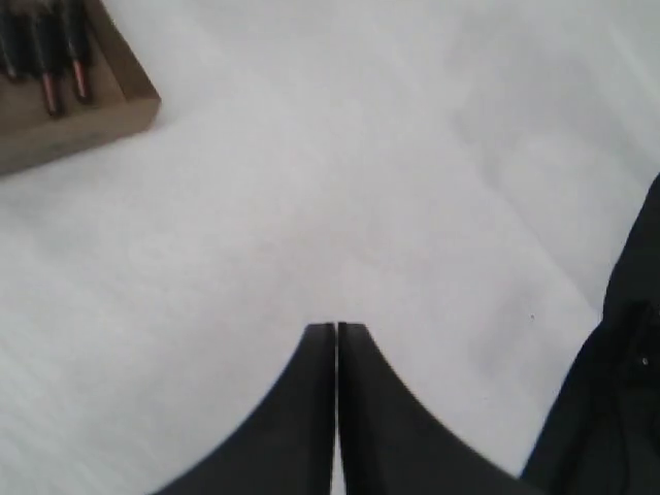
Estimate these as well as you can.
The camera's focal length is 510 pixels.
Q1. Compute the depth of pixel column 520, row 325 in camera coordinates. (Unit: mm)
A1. About 487 mm

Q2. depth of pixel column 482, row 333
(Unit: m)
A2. About 0.46 m

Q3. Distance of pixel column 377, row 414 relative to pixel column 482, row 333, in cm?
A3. About 41 cm

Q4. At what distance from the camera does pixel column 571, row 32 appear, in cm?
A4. About 63 cm

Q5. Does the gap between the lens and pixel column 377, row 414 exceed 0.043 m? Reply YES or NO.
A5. YES

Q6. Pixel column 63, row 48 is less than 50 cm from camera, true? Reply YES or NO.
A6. YES

